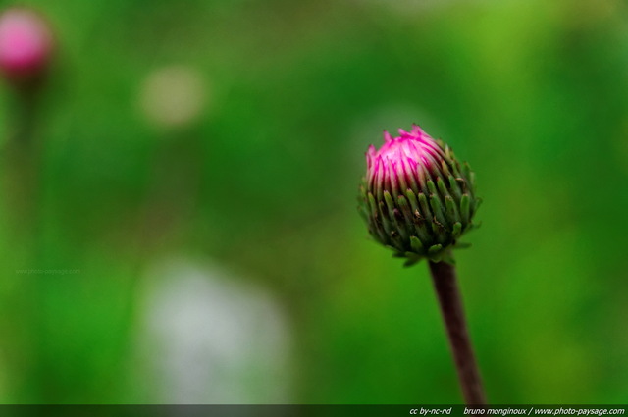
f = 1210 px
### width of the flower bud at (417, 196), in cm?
1.8 centimetres

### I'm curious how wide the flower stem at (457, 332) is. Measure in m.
0.003 metres

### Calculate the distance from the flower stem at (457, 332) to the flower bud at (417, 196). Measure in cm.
2.2 centimetres

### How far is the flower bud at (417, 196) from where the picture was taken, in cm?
18.7 centimetres

